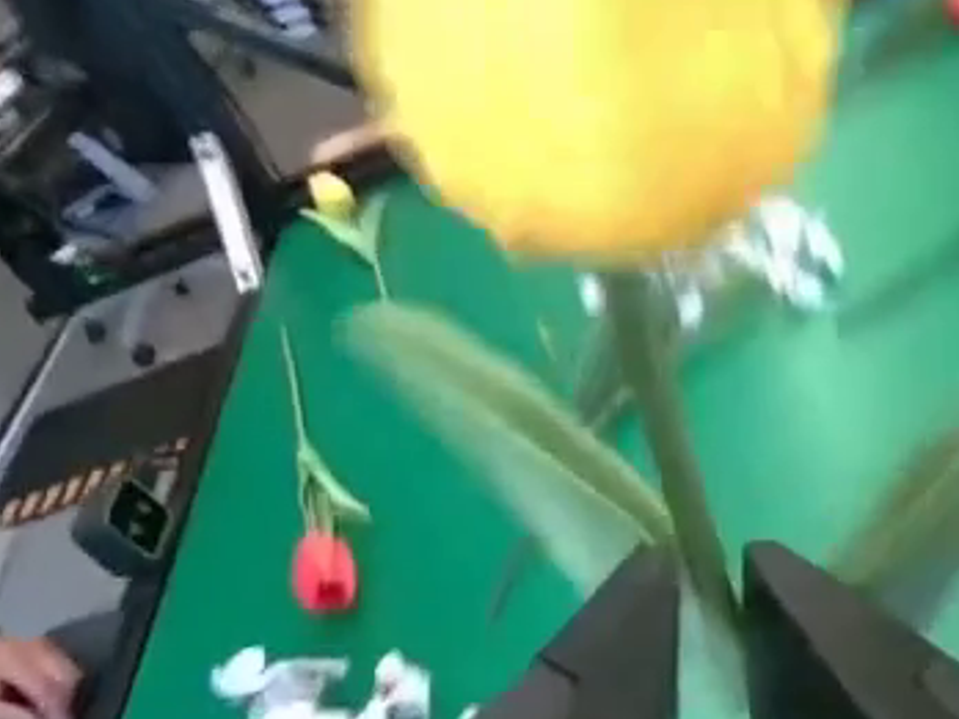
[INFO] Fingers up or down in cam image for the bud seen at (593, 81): up
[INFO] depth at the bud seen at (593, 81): 73 mm
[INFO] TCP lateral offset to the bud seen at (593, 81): 12 mm left
